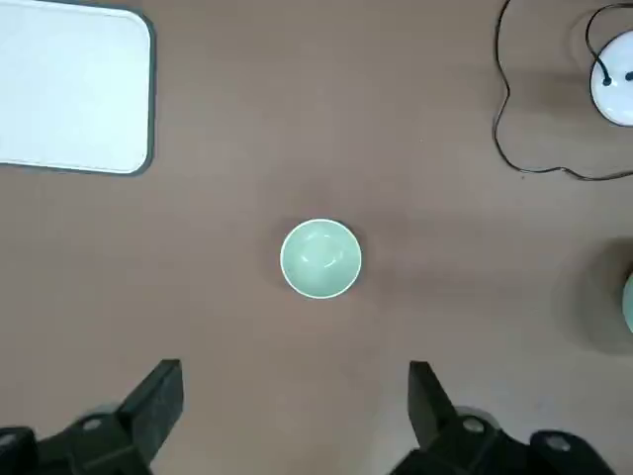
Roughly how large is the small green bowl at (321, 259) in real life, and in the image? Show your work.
Real size ≈ 12.4 cm
Edge pixels: (280, 259), (362, 259)
Size in pixels = 362 - 280 = 82 px
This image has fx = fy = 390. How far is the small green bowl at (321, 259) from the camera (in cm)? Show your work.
Distance = focal length · real size / size in pixels = 390 · 12.4 / 82 = 59.0 cm
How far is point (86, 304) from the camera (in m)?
0.64
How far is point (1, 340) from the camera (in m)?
0.65
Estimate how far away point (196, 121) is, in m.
0.59
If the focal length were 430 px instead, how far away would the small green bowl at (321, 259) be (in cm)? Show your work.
Distance = focal length · real size / size in pixels = 430 · 12.4 / 82 = 65.0 cm
